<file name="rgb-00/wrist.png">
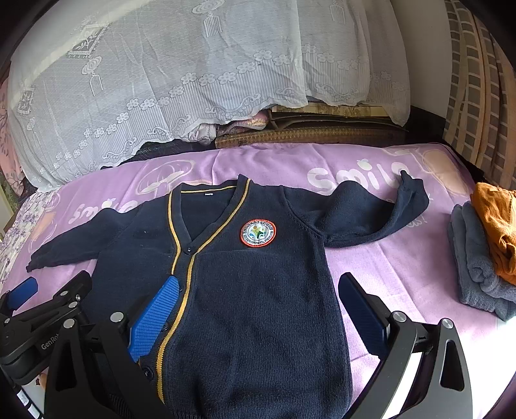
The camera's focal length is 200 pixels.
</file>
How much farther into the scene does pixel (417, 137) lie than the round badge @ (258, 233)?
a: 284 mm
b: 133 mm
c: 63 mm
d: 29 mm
a
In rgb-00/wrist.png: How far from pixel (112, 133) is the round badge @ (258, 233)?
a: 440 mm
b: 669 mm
b
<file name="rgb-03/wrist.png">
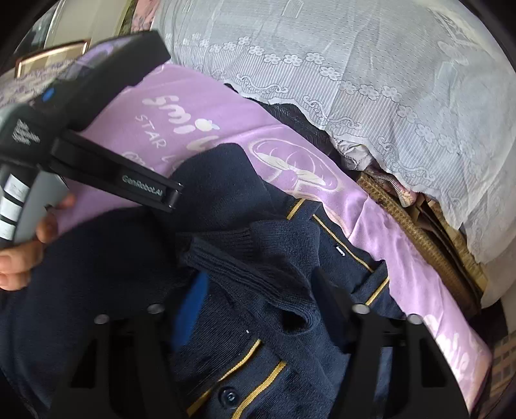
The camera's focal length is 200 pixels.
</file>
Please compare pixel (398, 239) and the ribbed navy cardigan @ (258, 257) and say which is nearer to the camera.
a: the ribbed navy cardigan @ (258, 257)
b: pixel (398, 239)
a
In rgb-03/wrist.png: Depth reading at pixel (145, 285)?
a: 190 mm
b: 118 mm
b
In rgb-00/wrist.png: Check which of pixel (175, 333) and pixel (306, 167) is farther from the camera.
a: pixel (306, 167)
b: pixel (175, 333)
a
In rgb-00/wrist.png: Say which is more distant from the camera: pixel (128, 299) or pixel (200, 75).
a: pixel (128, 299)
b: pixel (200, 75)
b
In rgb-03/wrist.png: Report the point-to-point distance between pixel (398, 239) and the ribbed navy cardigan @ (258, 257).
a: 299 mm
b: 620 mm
a
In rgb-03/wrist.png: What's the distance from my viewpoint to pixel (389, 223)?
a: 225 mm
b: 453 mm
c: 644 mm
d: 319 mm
d
